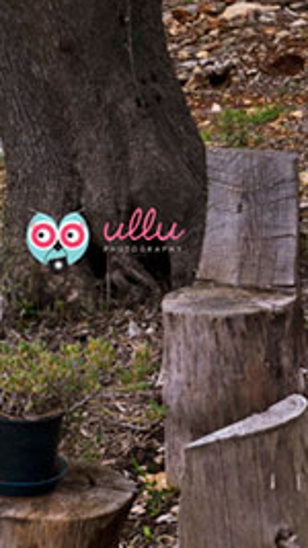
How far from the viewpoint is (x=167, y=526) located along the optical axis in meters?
3.61

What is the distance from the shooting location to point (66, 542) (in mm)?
2877

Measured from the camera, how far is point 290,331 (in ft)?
12.3

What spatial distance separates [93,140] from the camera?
198 inches

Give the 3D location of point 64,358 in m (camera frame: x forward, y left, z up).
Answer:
(3.19, 0.23, -0.22)

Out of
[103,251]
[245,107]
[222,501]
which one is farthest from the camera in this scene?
[245,107]

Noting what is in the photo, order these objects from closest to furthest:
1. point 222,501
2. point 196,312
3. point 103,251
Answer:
1. point 222,501
2. point 196,312
3. point 103,251

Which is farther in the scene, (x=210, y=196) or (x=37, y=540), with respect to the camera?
(x=210, y=196)

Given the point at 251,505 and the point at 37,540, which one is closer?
the point at 251,505

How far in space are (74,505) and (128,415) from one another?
4.33 feet

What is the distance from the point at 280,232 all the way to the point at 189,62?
5.38 metres

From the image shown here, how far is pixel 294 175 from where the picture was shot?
4.20 meters

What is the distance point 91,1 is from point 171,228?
0.97 metres

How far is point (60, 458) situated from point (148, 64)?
249 cm

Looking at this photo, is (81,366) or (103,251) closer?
(81,366)

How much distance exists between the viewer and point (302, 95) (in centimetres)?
831

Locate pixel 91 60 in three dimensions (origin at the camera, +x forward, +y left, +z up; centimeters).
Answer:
(505, 25, 86)

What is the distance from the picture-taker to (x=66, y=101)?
5.05 metres

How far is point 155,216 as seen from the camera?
4974 millimetres

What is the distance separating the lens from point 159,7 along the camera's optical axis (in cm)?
529

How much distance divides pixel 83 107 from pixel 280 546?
323 cm

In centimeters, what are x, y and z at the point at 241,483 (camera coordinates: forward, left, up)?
(205, -14, -35)

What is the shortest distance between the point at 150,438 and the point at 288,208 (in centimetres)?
89
